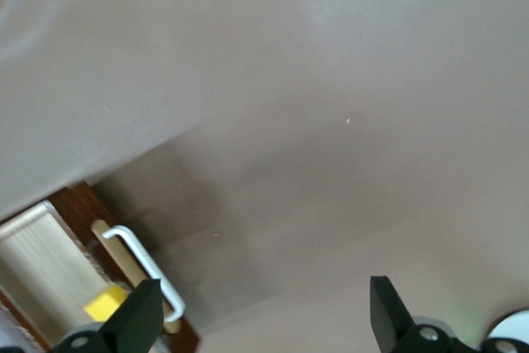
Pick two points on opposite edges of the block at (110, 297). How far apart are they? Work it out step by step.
Actual span ~ 6.1 cm
Edge pixels: (91, 317), (121, 287)
Apparent span = sqrt((121 - 91)**2 + (317 - 287)**2) = 42 px
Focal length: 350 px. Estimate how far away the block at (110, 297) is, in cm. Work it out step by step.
Distance = focal length * actual span / apparent span = 350 * 6.1 / 42 = 50.8 cm
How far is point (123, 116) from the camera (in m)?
0.598
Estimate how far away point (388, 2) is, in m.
0.503
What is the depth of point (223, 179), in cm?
61.3
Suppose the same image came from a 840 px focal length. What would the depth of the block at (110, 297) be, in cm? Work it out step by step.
Distance = focal length * actual span / apparent span = 840 * 6.1 / 42 = 122.0 cm
